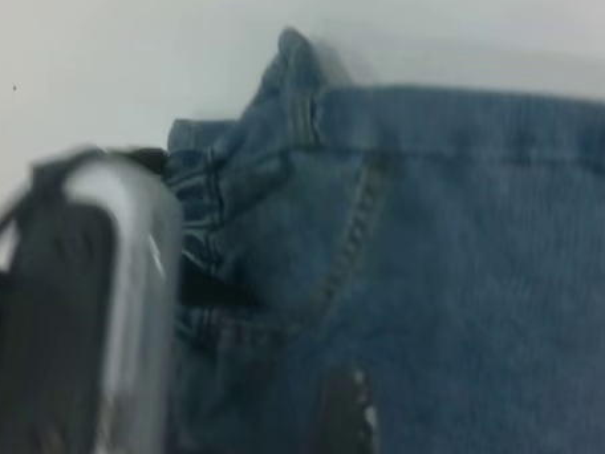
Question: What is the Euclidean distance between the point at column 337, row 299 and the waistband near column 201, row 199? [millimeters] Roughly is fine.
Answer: 94 millimetres

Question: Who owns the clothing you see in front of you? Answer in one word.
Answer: Unknown

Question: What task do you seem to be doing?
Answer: Handling or folding clothing

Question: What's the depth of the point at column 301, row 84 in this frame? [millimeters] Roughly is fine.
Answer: 356 millimetres

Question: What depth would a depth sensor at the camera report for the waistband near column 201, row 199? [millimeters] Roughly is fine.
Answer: 378 millimetres

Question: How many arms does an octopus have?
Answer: An octopus has eight arms.

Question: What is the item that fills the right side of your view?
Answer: Blue denim clothing

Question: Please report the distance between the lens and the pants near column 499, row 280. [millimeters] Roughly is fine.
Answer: 281 millimetres

